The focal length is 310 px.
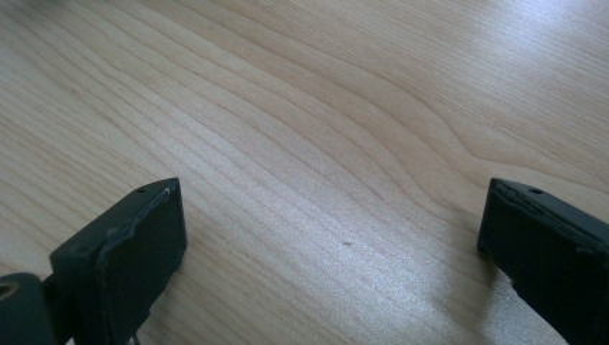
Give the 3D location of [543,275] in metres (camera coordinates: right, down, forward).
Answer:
(0.050, 0.021, 0.064)

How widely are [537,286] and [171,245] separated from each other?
0.277 ft

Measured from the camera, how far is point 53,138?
117mm

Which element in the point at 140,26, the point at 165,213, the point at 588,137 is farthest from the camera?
the point at 140,26

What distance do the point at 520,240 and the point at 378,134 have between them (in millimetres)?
59

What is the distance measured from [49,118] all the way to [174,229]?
0.280 ft

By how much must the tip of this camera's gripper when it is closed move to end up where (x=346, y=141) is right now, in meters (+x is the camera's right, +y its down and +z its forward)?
(0.007, -0.018, 0.003)

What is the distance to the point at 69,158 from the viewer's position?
11.3 cm

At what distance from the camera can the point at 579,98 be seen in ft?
0.407

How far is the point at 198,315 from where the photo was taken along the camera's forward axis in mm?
89

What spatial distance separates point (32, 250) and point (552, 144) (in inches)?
7.16

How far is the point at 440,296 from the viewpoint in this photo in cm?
9.1

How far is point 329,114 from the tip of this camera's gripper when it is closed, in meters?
0.030

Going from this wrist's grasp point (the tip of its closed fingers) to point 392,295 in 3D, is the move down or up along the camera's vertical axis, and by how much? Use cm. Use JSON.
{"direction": "down", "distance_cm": 3.0}

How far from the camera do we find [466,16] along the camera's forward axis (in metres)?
0.146

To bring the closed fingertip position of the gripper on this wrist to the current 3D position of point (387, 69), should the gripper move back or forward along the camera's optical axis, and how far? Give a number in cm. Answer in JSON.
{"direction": "forward", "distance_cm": 1.9}

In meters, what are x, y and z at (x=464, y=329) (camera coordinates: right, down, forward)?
(0.045, 0.044, 0.087)

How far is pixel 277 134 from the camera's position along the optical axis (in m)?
0.117

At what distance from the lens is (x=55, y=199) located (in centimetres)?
10.6

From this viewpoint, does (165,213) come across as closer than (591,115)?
Yes

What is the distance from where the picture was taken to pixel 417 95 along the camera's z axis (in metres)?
0.125

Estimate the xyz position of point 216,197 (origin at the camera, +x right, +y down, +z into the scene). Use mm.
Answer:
(-30, 9, 106)

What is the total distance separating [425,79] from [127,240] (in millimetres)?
121

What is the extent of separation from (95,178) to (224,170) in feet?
0.149

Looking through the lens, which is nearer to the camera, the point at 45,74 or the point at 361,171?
the point at 361,171

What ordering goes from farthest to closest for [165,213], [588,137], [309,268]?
[588,137], [309,268], [165,213]

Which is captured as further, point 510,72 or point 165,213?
point 510,72
